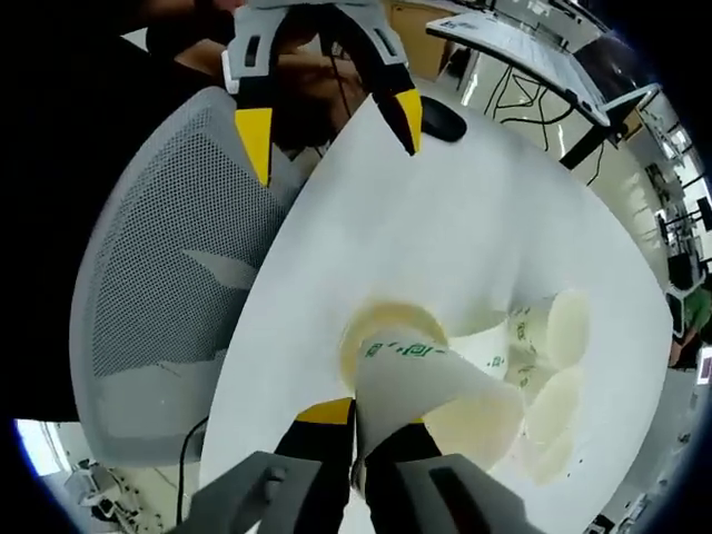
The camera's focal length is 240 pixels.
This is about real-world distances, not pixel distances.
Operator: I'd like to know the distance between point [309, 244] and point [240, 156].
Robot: It comes to 12.6 centimetres.
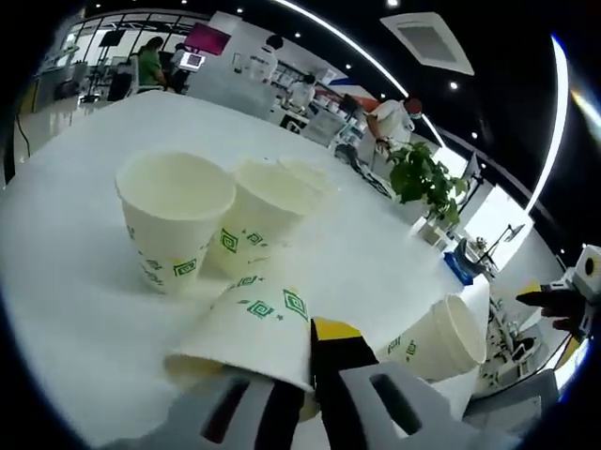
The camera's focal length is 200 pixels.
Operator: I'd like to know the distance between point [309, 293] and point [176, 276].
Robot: It comes to 13.0 centimetres.
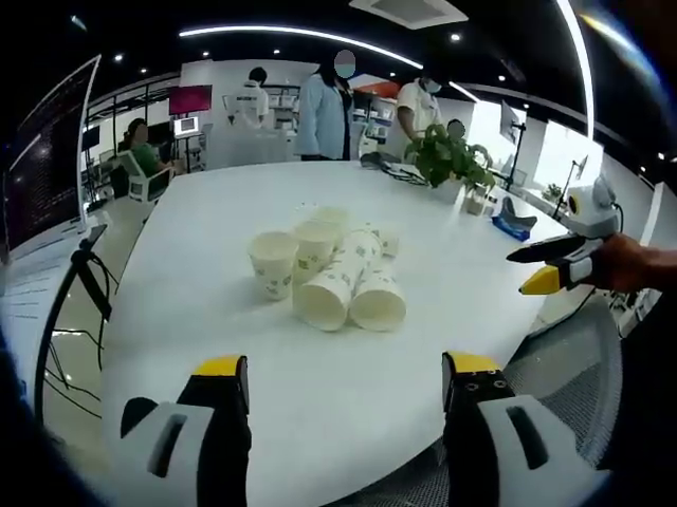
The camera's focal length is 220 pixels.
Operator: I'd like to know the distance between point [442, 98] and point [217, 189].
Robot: It comes to 621.5 centimetres.
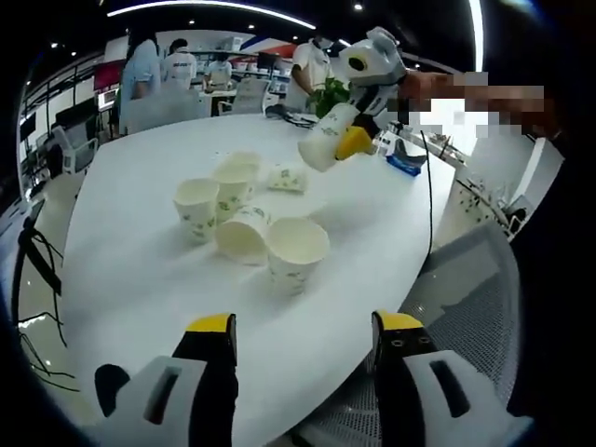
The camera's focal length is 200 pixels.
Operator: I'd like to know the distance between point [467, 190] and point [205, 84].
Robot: It comes to 617.1 centimetres.
